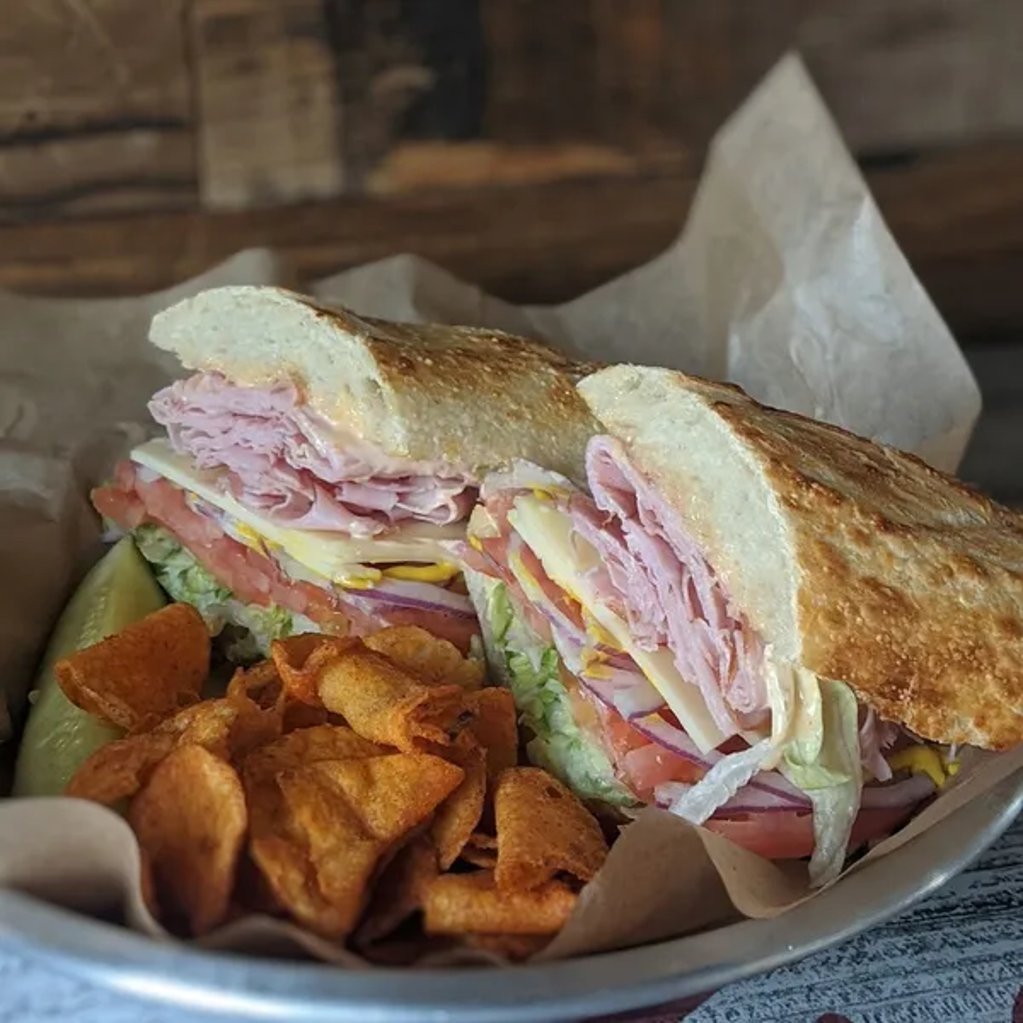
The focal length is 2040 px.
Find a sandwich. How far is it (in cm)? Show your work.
Pixel: (331, 461)
Opposite edges: (103, 515), (583, 403)
Size in pixels = sqrt((583 - 103)^2 + (515 - 403)^2) = 493 px
Actual size: about 12.1 cm
Distance from the camera = focal length * actual size / size in pixels = 2040 * 12.1 / 493 = 50.1 cm
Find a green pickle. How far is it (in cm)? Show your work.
Pixel: (72, 633)
Opposite edges: (31, 793), (130, 537)
Size in pixels = sqrt((130 - 31)^2 + (793 - 537)^2) = 274 px
Actual size: about 6.9 cm
Distance from the camera = focal length * actual size / size in pixels = 2040 * 6.9 / 274 = 51.4 cm
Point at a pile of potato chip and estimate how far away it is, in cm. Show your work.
Pixel: (333, 788)
Opposite edges: (62, 686), (594, 870)
Size in pixels = sqrt((594 - 62)^2 + (870 - 686)^2) = 563 px
Actual size: about 11.8 cm
Distance from the camera = focal length * actual size / size in pixels = 2040 * 11.8 / 563 = 42.8 cm
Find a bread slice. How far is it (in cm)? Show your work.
Pixel: (393, 375)
Opposite edges: (157, 317), (594, 427)
Size in pixels = sqrt((594 - 157)^2 + (427 - 317)^2) = 451 px
Actual size: about 10.9 cm
Distance from the camera = focal length * actual size / size in pixels = 2040 * 10.9 / 451 = 49.3 cm
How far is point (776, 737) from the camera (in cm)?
42.8
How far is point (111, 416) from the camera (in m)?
0.592
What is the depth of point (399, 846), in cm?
42.9
